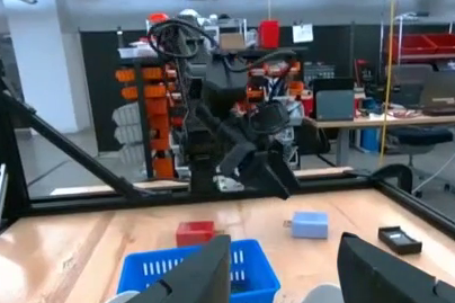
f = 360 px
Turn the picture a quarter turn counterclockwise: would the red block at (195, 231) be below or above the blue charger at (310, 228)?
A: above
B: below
B: below
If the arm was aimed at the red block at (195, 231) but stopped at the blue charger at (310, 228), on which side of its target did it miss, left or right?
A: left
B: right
B: right
